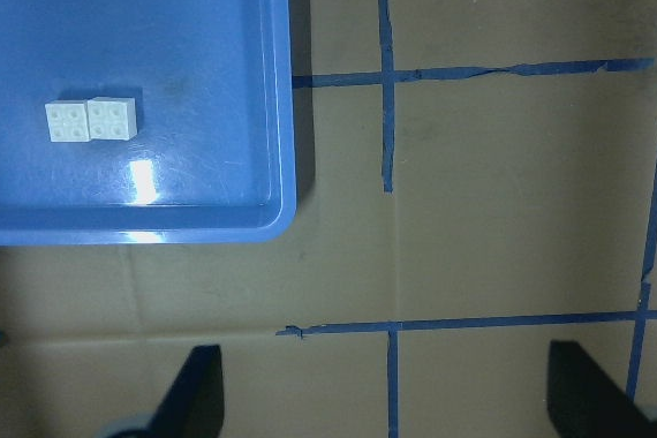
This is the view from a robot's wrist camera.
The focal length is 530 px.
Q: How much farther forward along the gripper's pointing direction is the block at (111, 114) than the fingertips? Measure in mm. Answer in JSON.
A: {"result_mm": 285}
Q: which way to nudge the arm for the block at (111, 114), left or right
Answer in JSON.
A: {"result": "left"}
